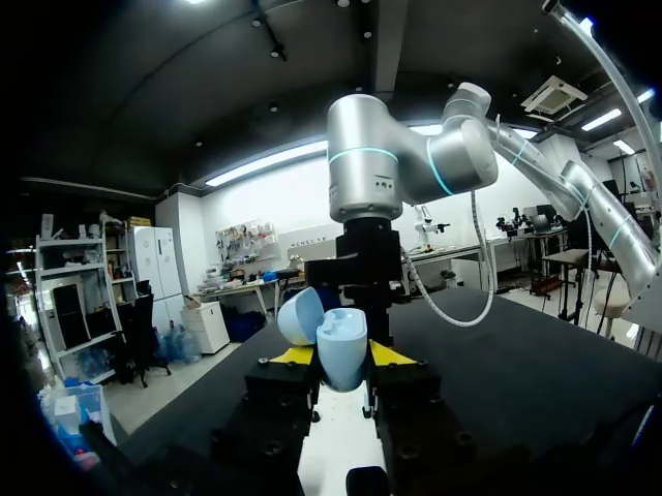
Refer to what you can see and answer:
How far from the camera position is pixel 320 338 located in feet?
0.331

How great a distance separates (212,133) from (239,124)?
0.524 metres

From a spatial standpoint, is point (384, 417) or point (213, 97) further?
point (213, 97)

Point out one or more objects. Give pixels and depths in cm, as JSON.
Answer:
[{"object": "earbud case", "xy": [341, 347], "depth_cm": 9.7}]

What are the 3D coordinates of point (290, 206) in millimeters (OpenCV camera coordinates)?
(-858, -828, 3207)

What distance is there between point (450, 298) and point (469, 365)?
13.83 inches

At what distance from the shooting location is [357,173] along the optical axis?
240 millimetres

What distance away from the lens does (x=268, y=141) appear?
2746 millimetres

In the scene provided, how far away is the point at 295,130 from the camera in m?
2.709

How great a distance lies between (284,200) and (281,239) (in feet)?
1.985

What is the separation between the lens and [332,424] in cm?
19.0

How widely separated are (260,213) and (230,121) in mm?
1680

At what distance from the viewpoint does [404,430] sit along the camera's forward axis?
5.4 cm

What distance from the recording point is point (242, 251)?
10.717ft

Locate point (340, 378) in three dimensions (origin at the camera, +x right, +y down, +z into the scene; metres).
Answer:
(-0.003, 0.061, 0.100)

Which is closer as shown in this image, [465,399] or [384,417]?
[384,417]

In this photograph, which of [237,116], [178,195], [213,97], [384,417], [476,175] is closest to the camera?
[384,417]

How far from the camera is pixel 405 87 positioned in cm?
251.4
